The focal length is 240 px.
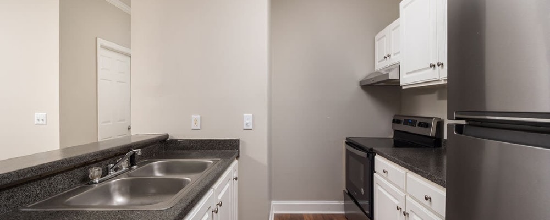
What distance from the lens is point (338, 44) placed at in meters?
2.78

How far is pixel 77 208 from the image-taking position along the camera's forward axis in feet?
2.78

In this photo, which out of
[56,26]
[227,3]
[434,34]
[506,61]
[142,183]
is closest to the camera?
[506,61]

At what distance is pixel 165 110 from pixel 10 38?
2032mm

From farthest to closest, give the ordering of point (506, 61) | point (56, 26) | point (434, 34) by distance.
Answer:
point (56, 26)
point (434, 34)
point (506, 61)

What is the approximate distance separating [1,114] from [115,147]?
88.7 inches

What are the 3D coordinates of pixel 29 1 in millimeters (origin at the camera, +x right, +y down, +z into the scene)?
(-2482, -1092, 2416)

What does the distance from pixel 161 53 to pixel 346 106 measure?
1.99m

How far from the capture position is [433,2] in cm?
161

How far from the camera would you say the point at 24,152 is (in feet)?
8.13

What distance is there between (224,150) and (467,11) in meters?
1.65

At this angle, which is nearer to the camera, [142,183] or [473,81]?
[473,81]

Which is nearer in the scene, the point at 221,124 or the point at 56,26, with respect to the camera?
the point at 221,124

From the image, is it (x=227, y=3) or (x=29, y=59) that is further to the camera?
(x=29, y=59)

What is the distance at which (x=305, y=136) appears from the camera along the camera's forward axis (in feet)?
9.19

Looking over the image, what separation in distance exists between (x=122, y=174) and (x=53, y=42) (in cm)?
201

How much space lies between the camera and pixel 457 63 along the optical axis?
744 millimetres

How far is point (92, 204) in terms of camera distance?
107 centimetres

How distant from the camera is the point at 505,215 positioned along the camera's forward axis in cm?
57

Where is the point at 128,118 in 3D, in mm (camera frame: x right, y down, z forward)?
(-2178, 127, 3553)

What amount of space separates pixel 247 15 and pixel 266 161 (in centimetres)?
118

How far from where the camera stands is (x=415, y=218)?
142 centimetres

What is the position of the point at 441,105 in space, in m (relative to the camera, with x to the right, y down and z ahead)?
(1.43, -0.04, 2.06)
